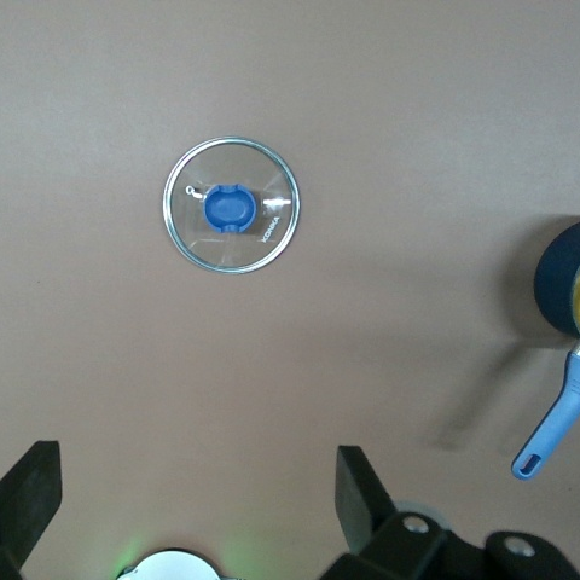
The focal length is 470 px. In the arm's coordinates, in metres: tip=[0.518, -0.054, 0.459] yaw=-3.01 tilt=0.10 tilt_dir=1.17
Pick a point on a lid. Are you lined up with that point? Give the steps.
Lid: pixel (231, 198)
Going straight down, the gripper lands at: (239, 280)
Gap right in the image ~ -0.006 m
Gap up in the image ~ 0.105 m
Image right, in the arm's axes = (cos(yaw), sin(yaw)) = (cos(-3.01), sin(-3.01)) = (-0.991, -0.131)
Image up, in the arm's axes = (-sin(yaw), cos(yaw)) = (0.131, -0.991)
Move = gap right * image right + gap up * image up = -0.006 * (-0.991, -0.131) + 0.105 * (0.131, -0.991) = (0.020, -0.103) m
Goal = tip + move = (0.518, -0.054) + (0.020, -0.103) = (0.538, -0.157) m
Length of the move = sqrt(0.020**2 + (-0.103)**2) = 0.105 m
Lined up (within 0.02 m)? 0.105 >= 0.02, so no
